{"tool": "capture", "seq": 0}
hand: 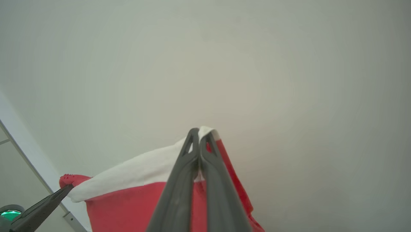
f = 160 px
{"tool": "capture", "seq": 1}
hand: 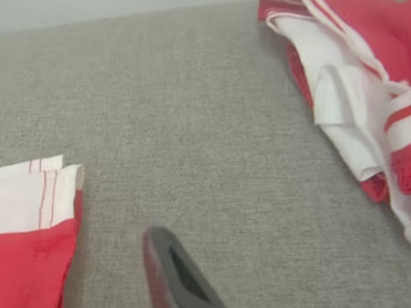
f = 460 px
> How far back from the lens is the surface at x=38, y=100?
23.7 cm
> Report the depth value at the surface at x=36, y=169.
19.4 cm
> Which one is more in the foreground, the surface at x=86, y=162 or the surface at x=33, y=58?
the surface at x=86, y=162
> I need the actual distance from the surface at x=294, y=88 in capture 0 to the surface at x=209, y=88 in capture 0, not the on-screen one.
13.9 cm
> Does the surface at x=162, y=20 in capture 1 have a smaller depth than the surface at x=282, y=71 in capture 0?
no
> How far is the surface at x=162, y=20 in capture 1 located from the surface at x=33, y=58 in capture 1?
9.6 cm
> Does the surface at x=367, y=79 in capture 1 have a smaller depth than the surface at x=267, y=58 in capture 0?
yes
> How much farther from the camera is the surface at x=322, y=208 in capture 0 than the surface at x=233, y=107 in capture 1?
4.7 cm
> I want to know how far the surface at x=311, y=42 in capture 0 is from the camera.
25.8 cm
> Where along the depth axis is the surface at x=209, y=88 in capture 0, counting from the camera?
28.5 cm
